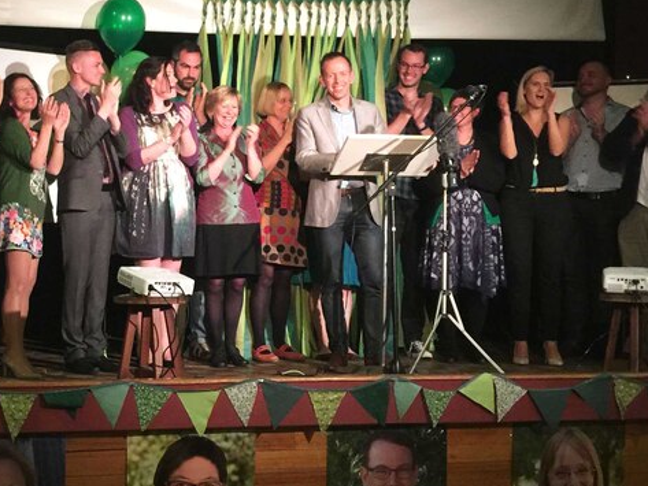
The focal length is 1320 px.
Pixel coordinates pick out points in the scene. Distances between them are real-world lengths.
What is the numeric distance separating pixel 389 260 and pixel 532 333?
2.30m

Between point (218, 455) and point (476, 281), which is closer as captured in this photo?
point (218, 455)

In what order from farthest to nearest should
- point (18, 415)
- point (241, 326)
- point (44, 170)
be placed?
point (241, 326), point (44, 170), point (18, 415)

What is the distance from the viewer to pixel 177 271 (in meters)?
6.07

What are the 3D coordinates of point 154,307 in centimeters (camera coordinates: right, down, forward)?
(-71, 27, 551)

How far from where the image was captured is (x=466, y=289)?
662 cm

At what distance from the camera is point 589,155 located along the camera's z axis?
6904mm

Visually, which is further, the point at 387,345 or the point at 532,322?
the point at 532,322

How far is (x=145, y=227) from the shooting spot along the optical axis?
6.06 meters

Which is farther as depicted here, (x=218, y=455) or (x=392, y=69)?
(x=392, y=69)

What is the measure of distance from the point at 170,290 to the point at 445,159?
57.3 inches

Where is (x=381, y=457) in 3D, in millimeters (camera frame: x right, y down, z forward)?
(227, 847, 5205)

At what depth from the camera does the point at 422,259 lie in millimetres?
6675

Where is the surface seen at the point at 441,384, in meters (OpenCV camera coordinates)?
(0.47, 0.56, 5.26)

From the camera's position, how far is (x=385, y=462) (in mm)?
5205

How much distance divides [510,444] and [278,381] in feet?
3.29

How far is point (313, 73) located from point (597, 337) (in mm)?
2090

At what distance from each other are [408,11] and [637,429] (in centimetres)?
292

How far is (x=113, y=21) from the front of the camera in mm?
6745

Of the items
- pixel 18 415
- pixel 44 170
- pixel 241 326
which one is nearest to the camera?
pixel 18 415

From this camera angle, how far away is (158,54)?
294 inches

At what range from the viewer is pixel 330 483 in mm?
5126

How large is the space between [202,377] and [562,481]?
154 centimetres
